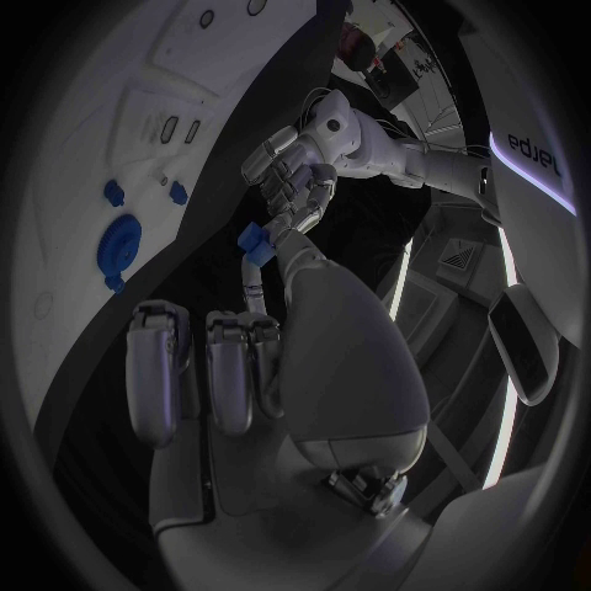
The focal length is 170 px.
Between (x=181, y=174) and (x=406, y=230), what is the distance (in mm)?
1566

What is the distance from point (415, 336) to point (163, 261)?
2.725m

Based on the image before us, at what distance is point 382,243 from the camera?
1.172 metres

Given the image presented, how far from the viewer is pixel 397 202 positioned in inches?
42.83

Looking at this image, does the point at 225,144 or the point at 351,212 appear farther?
the point at 351,212

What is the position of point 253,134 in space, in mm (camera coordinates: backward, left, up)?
(-294, 83, 283)

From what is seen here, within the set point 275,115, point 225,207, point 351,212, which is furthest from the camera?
point 351,212

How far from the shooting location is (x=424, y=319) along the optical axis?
195.4 centimetres

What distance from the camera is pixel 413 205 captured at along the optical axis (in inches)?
44.28

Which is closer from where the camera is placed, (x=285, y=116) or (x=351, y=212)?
(x=285, y=116)

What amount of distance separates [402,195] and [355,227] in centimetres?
52.3

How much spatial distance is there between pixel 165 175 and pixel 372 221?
1.257m

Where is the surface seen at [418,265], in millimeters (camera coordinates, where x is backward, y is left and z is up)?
(-2332, -2180, 408)

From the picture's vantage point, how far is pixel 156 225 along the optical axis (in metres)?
0.191

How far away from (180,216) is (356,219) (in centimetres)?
109.8

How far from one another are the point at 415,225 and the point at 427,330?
4.553ft

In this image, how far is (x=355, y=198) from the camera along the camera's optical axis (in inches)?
40.10

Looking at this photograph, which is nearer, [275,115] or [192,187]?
[192,187]

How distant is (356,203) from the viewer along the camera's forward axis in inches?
40.61

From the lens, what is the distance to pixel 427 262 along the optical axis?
2.241 meters

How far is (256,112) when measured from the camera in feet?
0.752

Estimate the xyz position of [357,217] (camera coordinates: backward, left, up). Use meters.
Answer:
(-1.065, -0.473, 0.439)

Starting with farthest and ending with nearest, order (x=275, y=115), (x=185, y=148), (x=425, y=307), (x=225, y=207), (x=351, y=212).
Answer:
1. (x=425, y=307)
2. (x=351, y=212)
3. (x=225, y=207)
4. (x=275, y=115)
5. (x=185, y=148)
